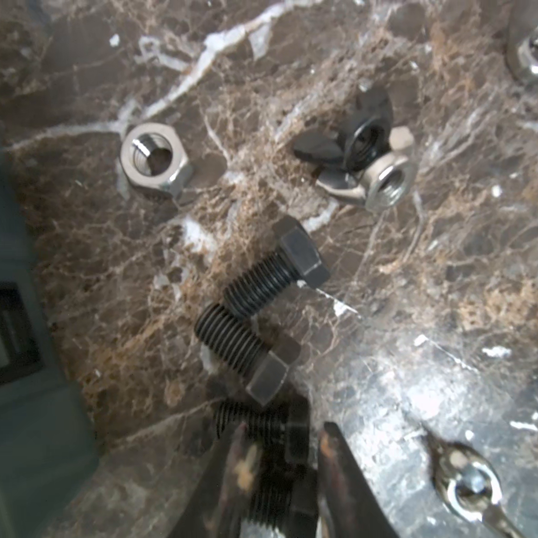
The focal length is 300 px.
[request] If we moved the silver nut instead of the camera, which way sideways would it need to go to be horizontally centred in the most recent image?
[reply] right
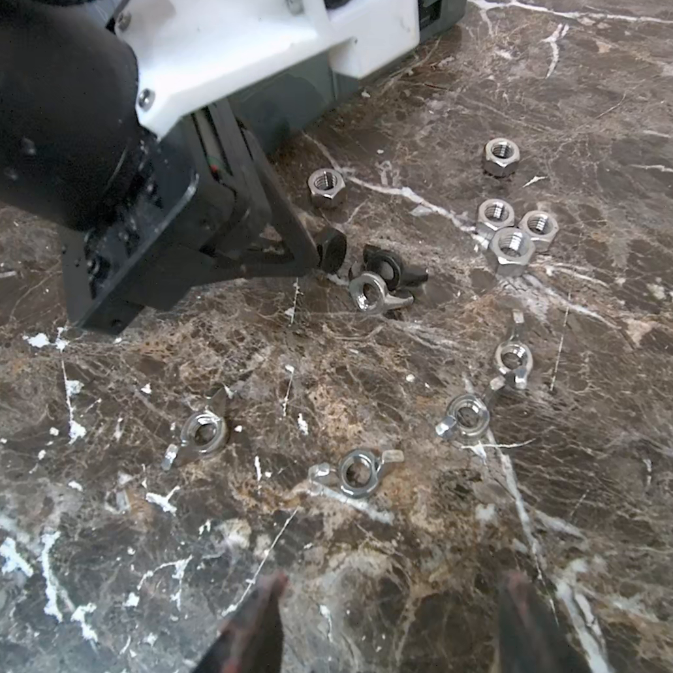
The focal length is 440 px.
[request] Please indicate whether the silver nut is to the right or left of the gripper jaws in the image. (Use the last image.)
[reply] right
